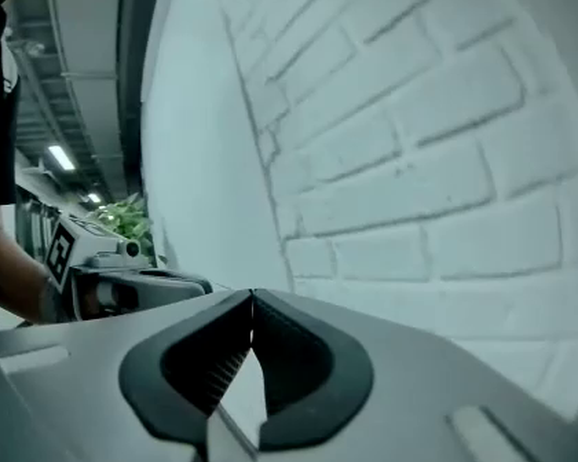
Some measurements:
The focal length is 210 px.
Prompt: The spot at pixel 274,55 vs the spot at pixel 138,211: is the first one nearer the camera? True or false?
Response: true

Prompt: Of the spot at pixel 229,311 and the spot at pixel 379,48, which one is farther from the camera?
Response: spot at pixel 379,48

Prompt: Estimate how far the spot at pixel 274,55 lies from the spot at pixel 321,72 in the physical scene. (Unit: centimetres) Number only.
Response: 11.2

Prompt: Is the spot at pixel 402,201 less than 40 centimeters out from the lens? True or false?
Response: true

Prompt: Tell me the distance from the viewpoint to the spot at pixel 304,95. (Unit: centimetres) Number only.
Response: 24.7

Prompt: Has the spot at pixel 321,72 got more than 10 centimeters of space between it and the camera? True or false?
Response: true

